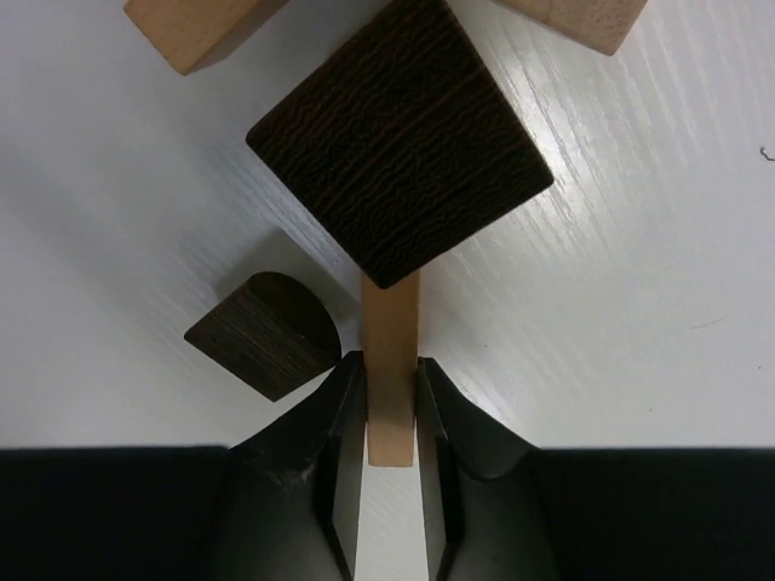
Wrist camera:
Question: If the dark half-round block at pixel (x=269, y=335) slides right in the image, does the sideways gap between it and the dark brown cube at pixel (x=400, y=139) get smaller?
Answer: yes

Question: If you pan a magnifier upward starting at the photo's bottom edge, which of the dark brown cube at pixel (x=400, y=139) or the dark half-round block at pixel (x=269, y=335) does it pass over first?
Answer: the dark half-round block

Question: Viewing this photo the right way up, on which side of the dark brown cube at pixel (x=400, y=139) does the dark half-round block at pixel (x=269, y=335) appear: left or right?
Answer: left

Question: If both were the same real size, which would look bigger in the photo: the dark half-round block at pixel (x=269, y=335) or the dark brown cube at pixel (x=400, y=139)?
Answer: the dark brown cube

